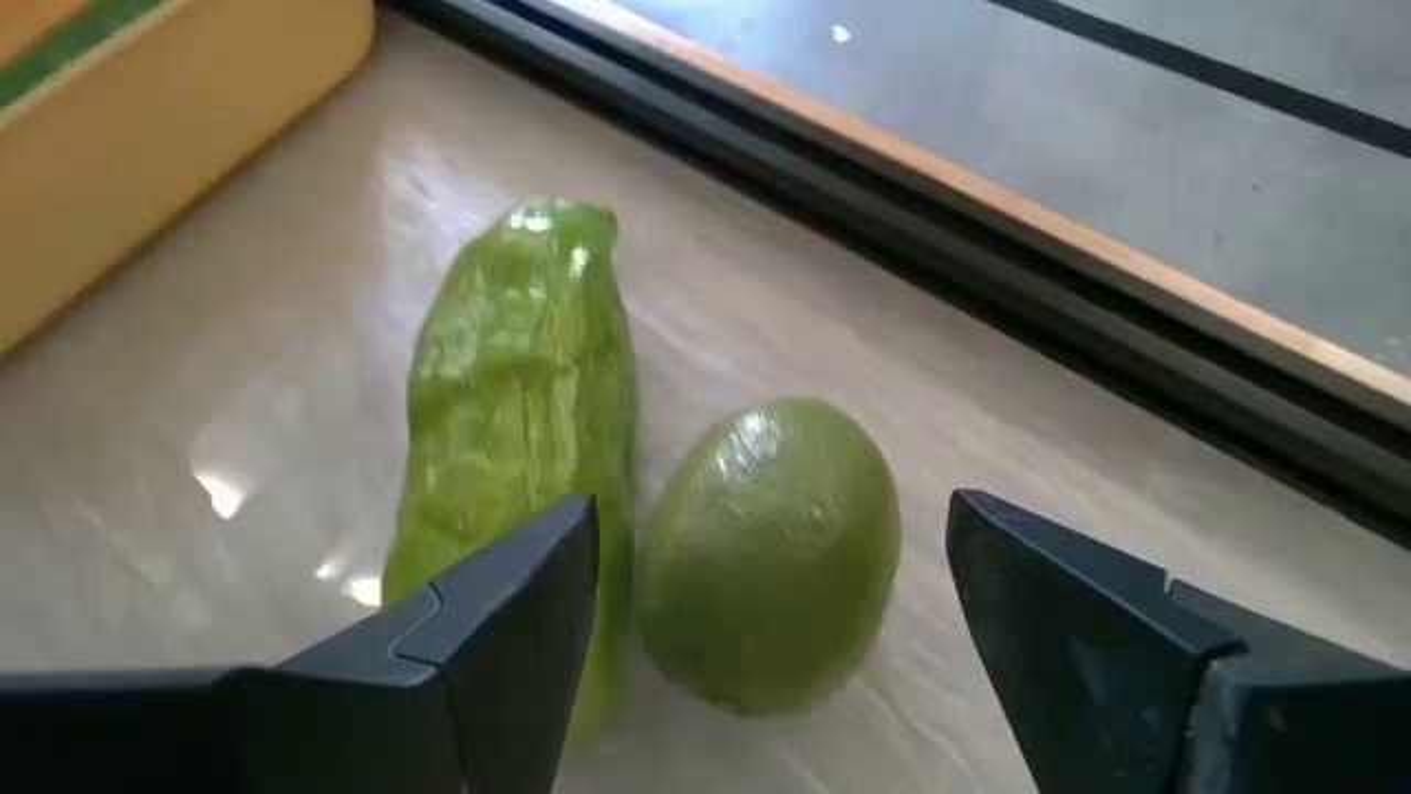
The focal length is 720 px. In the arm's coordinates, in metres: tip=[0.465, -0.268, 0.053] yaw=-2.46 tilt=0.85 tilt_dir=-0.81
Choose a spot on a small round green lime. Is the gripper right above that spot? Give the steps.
Small round green lime: at (770, 561)
Spot straight below the gripper: (786, 524)
Gap right in the picture ≈ -0.003 m
Gap up in the picture ≈ -0.005 m
Picture right, in the arm's axes = (cos(yaw), sin(yaw)) = (cos(-2.46), sin(-2.46)) = (-0.777, -0.630)
Picture up, in the arm's axes = (-sin(yaw), cos(yaw)) = (0.630, -0.777)
Move = gap right * picture right + gap up * picture up = -0.003 * (-0.777, -0.630) + (-0.005) * (0.630, -0.777) = (-0.001, 0.006) m
Goal = tip + move = (0.465, -0.268) + (-0.001, 0.006) = (0.464, -0.262) m
Distance to move = sqrt((-0.001)^2 + 0.006^2) = 0.006 m
Lined up (within 0.02 m)? 0.006 < 0.02, so yes
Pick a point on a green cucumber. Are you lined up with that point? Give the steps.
Green cucumber: at (519, 420)
Spot straight below the gripper: (786, 524)
Gap right in the picture ≈ -0.049 m
Gap up in the picture ≈ 0.024 m
Picture right, in the arm's axes = (cos(yaw), sin(yaw)) = (cos(-2.46), sin(-2.46)) = (-0.777, -0.630)
Picture up, in the arm's axes = (-sin(yaw), cos(yaw)) = (0.630, -0.777)
Move = gap right * picture right + gap up * picture up = -0.049 * (-0.777, -0.630) + 0.024 * (0.630, -0.777) = (0.053, 0.012) m
Goal = tip + move = (0.465, -0.268) + (0.053, 0.012) = (0.518, -0.256) m
Distance to move = sqrt(0.053^2 + 0.012^2) = 0.054 m
Lined up (within 0.02 m)? 0.054 >= 0.02, so no
